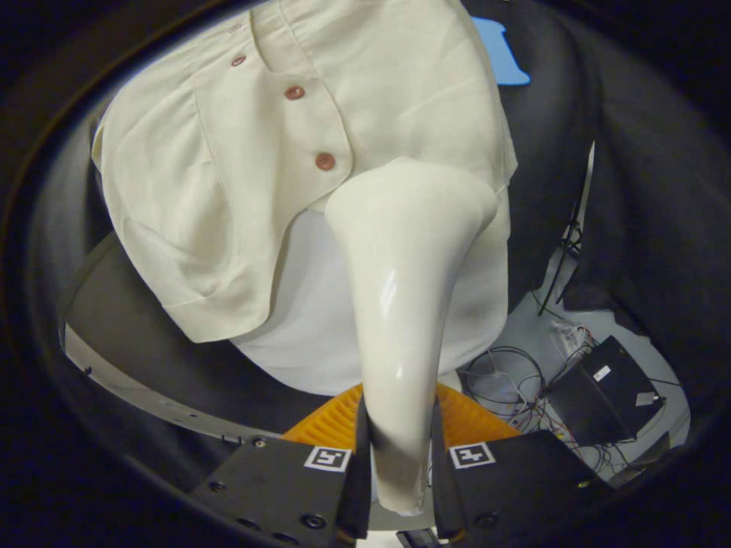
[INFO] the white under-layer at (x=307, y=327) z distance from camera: 10.5 inches.
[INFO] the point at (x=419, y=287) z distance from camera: 4.0 inches.
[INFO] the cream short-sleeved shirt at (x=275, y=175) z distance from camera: 6.2 inches.
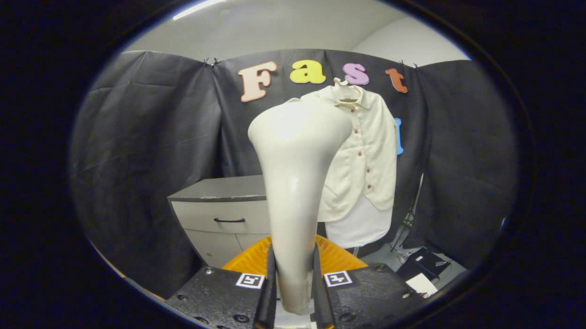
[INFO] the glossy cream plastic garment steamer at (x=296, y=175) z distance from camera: 3.9 inches.
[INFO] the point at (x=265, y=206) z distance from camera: 17.4 inches.
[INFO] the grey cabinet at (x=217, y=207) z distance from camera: 17.5 inches.
